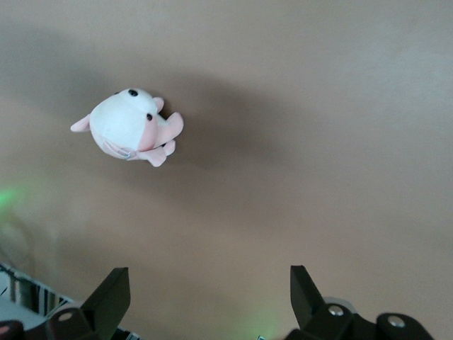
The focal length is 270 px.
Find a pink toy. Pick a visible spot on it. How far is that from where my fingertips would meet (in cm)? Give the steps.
Where the fingertips would meet: pixel (210, 270), depth ≈ 16.4 cm
Pink toy: pixel (126, 127), depth ≈ 40.3 cm
Ahead = object depth - fingertip depth = 40.3 - 16.4 = 23.9 cm
Right of the fingertips ≈ -13.9 cm
Down from the fingertips ≈ -12.5 cm
Total distance = √(ahead² + right² + down²) = √(23.9² + (-13.9)² + (-12.5)²) = 30.3 cm
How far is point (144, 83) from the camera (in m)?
0.541
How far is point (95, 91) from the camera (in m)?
0.579
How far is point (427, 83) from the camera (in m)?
0.411
